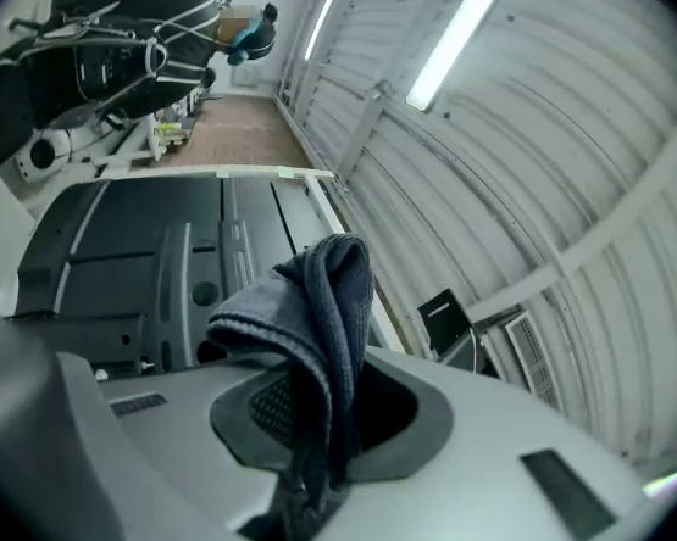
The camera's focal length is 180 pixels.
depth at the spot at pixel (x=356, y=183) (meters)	2.2
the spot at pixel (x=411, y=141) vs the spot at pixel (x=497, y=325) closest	spot at pixel (x=497, y=325)
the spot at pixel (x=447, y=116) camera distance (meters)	1.1
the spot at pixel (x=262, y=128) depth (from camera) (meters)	2.5
